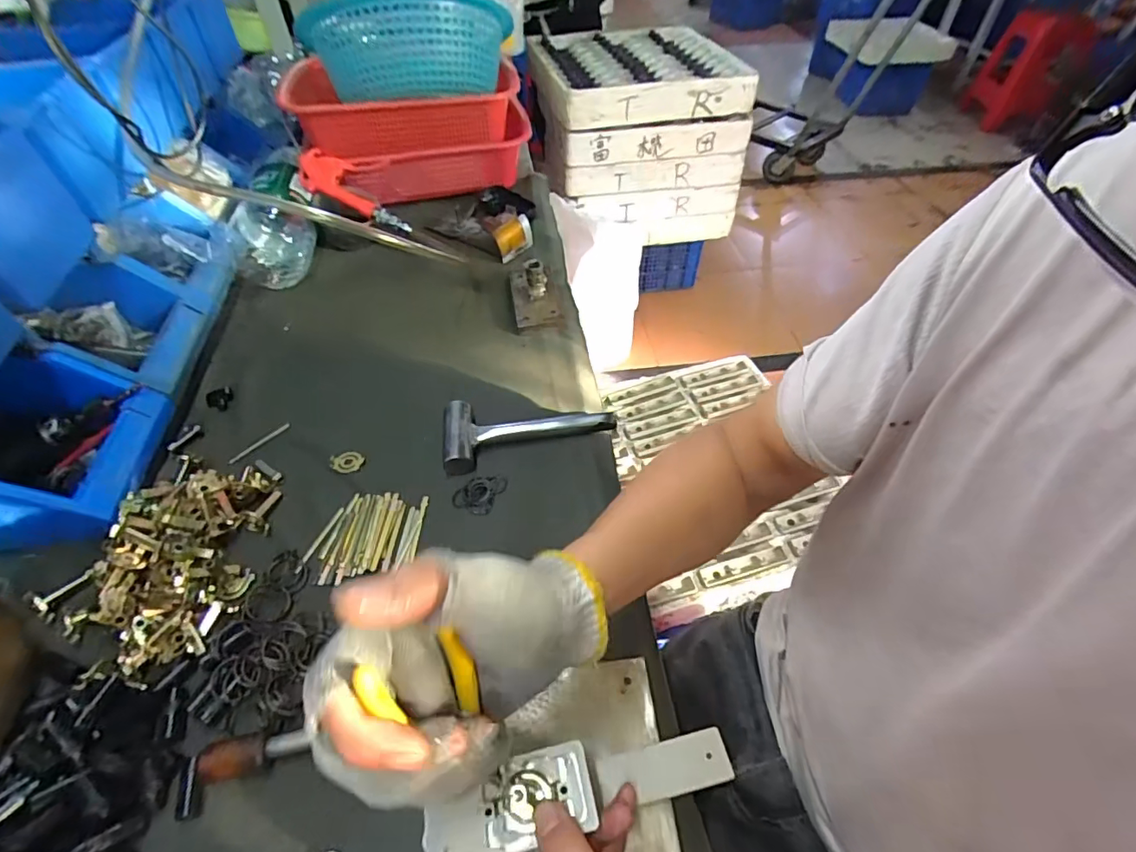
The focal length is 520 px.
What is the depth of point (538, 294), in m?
0.654
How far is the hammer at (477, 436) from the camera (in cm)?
54.5
